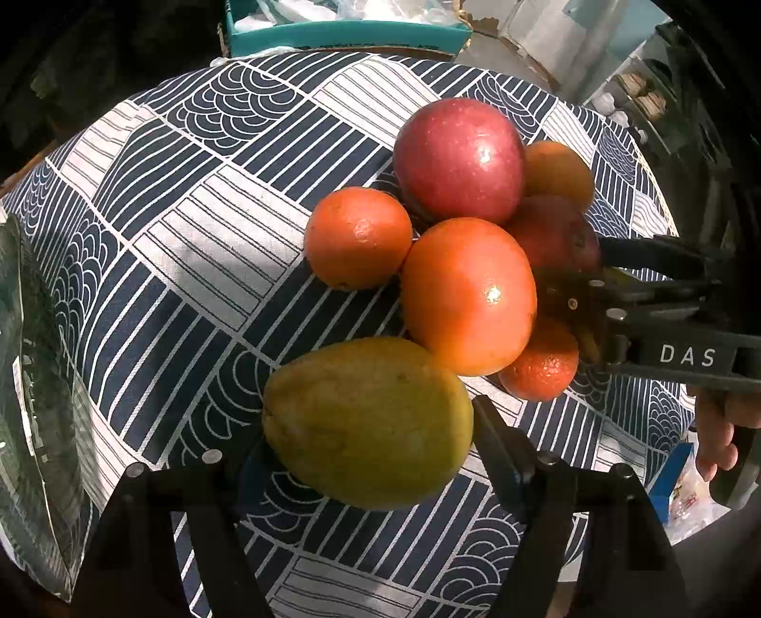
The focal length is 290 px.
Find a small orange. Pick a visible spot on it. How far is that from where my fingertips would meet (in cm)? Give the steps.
Where the fingertips would meet: pixel (377, 396), depth: about 13.1 cm
Small orange: pixel (357, 236), depth: about 10.7 cm
Ahead = object depth - fingertip depth = 10.7 - 13.1 = -2.4 cm
Right of the fingertips: about -0.8 cm
Down from the fingertips: about -6.6 cm
Total distance = sqrt(ahead^2 + right^2 + down^2) = sqrt((-2.4)^2 + (-0.8)^2 + (-6.6)^2) = 7.1 cm
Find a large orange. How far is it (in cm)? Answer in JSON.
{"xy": [469, 288], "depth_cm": 9.6}
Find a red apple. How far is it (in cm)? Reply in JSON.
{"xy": [458, 153], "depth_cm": 10.4}
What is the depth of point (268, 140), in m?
0.141
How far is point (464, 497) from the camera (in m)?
0.126
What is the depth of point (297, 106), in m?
0.147
